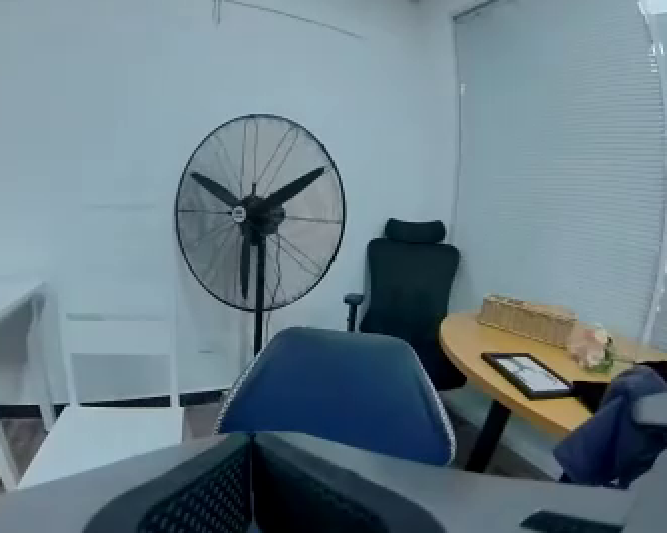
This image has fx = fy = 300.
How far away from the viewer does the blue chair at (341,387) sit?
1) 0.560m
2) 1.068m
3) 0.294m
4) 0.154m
1
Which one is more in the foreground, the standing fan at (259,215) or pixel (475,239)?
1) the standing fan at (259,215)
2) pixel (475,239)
1
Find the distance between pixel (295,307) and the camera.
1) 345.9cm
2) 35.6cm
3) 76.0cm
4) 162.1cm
4
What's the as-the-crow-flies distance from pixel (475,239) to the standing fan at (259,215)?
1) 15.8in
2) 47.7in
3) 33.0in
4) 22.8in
2
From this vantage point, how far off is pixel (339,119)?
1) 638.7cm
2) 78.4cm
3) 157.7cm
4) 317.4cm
3
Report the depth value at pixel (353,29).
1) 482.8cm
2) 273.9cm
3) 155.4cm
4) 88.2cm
3
